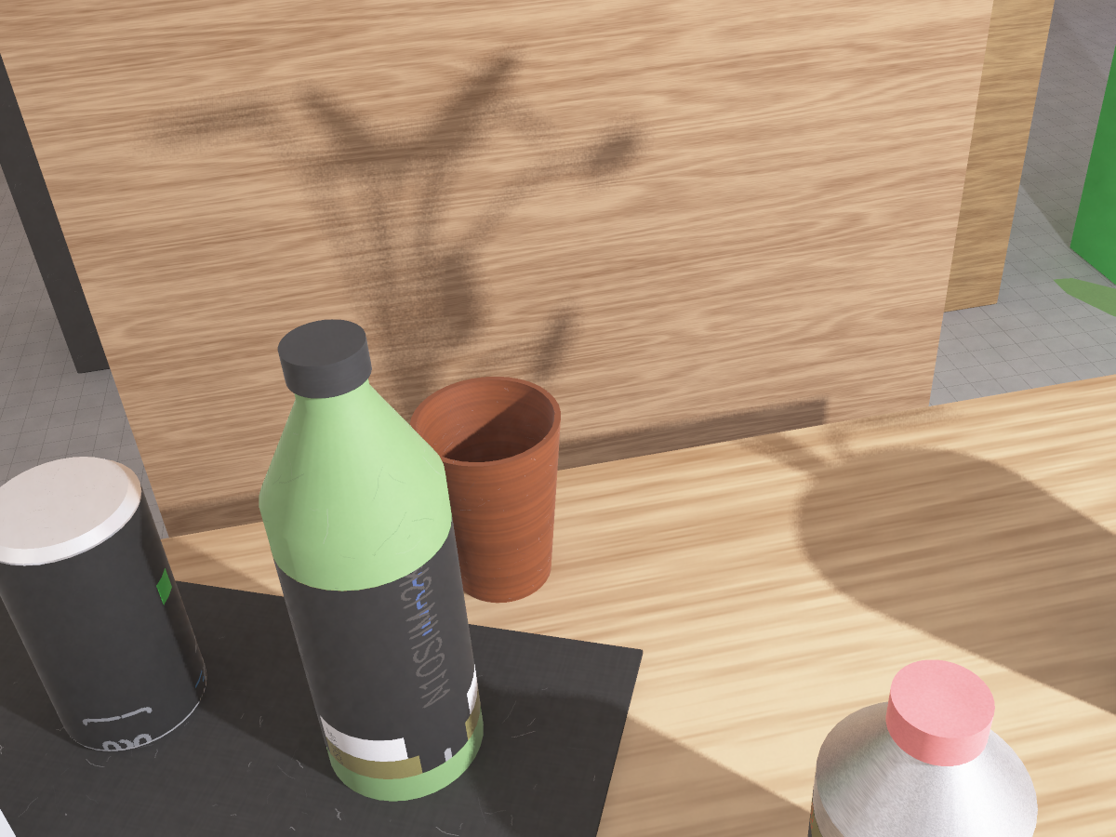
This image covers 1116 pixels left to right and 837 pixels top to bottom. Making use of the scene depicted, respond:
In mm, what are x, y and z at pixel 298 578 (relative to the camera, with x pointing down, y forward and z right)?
(58, 417, -94)

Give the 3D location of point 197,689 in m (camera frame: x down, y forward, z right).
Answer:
(0.125, 0.528, -0.166)

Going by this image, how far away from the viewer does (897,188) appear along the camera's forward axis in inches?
38.93

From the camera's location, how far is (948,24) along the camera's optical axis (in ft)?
2.990

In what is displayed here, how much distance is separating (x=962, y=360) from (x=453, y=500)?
145.7cm

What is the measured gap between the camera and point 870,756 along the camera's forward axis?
1.171ft

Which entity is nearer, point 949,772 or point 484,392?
point 949,772

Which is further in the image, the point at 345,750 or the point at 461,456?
the point at 461,456

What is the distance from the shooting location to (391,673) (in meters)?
0.440

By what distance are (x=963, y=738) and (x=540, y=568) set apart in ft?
0.907

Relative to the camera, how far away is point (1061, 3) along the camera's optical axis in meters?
3.191

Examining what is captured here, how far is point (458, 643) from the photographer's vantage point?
46.1 cm

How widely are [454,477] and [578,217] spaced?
0.467 meters

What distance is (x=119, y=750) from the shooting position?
51.1 cm

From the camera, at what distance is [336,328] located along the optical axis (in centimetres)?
39.8

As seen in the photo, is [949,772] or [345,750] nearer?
[949,772]

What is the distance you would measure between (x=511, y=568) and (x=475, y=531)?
0.032m

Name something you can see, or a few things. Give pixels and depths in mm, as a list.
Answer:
- can [98,603]: 464 mm
- cup [498,491]: 527 mm
